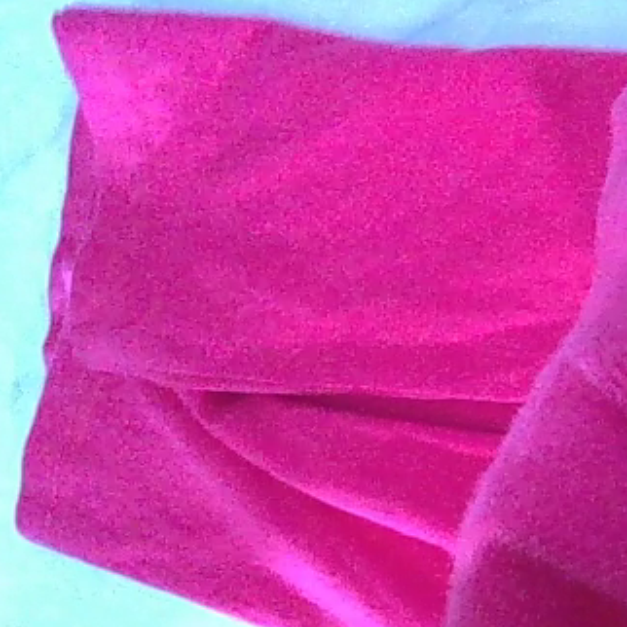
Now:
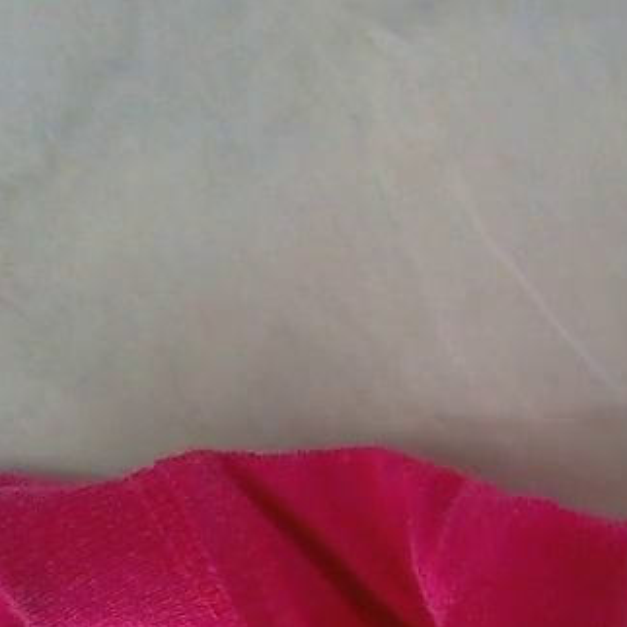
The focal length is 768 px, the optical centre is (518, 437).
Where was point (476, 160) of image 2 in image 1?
out of view
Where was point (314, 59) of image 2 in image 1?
out of view
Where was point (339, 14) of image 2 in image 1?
out of view
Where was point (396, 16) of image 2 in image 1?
out of view
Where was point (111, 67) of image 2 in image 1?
out of view
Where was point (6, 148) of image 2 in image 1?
out of view
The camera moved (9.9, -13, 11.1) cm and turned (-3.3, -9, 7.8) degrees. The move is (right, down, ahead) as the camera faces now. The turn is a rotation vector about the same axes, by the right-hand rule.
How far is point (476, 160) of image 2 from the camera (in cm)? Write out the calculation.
Match in image 1: out of view, so can't triangulate
Depth by eye: about 8.4 cm
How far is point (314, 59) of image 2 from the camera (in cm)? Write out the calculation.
Match in image 1: out of view, so can't triangulate
Depth by eye: about 8.9 cm
